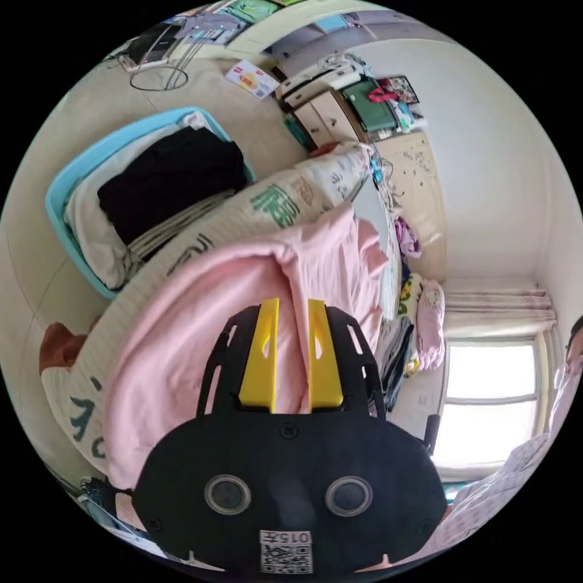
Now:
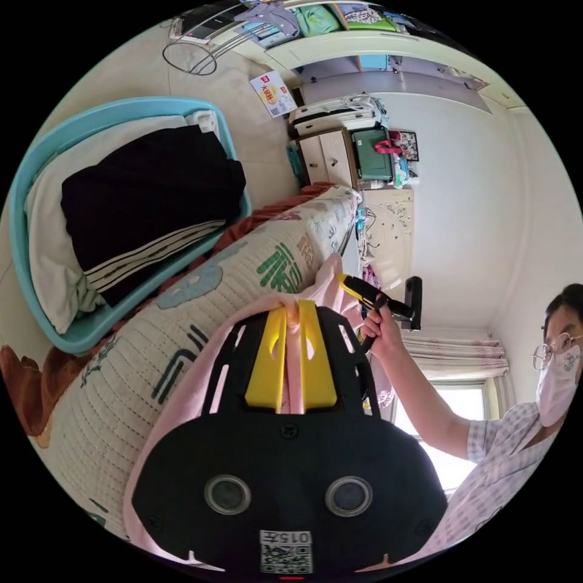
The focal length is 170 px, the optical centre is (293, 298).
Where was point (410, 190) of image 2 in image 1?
[421, 132]
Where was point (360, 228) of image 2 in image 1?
[379, 179]
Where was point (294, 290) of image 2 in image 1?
[289, 218]
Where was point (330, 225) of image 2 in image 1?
[332, 172]
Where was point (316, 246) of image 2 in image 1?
[316, 188]
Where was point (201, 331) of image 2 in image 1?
[205, 235]
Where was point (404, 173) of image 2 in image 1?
[408, 117]
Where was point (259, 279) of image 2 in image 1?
[251, 207]
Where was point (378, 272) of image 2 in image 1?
[414, 226]
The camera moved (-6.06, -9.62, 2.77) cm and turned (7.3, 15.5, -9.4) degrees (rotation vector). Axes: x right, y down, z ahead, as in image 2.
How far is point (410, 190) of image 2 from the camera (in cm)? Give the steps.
Same point in image 1: (421, 132)
Lens distortion: too large to triangulate
Depth: about 118.8 cm
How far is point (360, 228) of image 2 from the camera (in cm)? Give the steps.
Same point in image 1: (379, 179)
Lens distortion: too large to triangulate
Depth: about 113.8 cm
